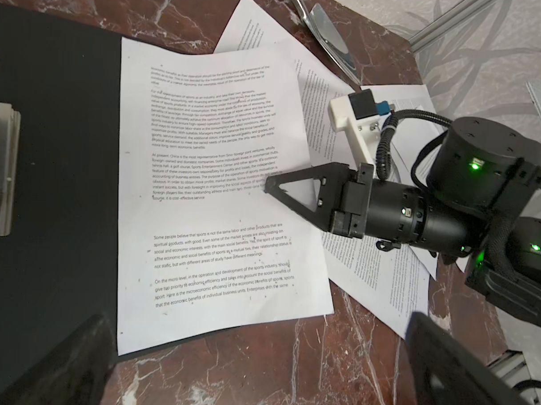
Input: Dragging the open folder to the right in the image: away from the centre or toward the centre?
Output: toward the centre
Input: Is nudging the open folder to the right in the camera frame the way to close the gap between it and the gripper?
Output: yes
